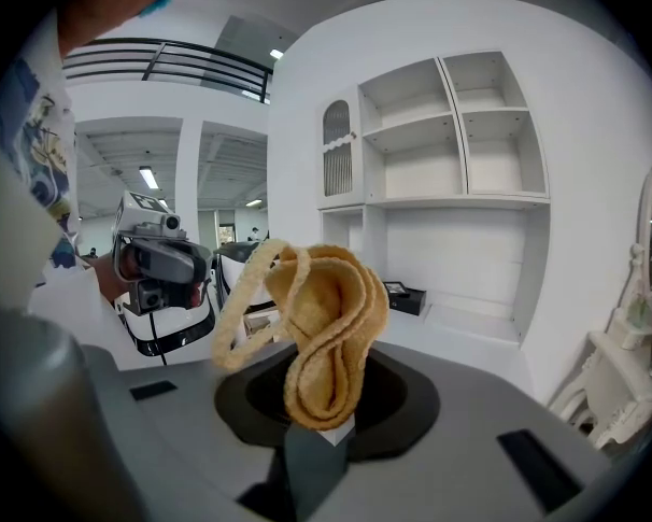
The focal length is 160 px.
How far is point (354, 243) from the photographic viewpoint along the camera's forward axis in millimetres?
1010

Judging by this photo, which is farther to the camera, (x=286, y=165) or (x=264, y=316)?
(x=286, y=165)

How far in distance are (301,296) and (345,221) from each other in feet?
3.112

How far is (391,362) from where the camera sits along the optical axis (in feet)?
0.216

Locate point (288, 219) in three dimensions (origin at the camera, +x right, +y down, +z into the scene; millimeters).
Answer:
(-357, -403, 1516)

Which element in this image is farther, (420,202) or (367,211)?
(367,211)

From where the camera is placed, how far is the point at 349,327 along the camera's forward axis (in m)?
0.074

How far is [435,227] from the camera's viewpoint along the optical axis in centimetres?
69.6

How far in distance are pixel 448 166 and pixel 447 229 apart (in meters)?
0.303

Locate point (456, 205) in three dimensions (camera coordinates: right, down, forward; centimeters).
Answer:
(54.2, -23.3, 54.6)

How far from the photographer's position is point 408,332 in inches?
22.64

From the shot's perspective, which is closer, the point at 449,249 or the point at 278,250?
the point at 278,250

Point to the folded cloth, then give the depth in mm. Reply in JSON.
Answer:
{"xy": [329, 334], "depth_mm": 73}

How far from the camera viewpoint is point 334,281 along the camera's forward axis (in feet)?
0.270

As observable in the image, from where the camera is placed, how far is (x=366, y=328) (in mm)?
75

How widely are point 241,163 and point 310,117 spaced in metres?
1.863

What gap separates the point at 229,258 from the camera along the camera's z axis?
39.11 inches

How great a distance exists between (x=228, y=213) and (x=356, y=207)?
490.6 centimetres
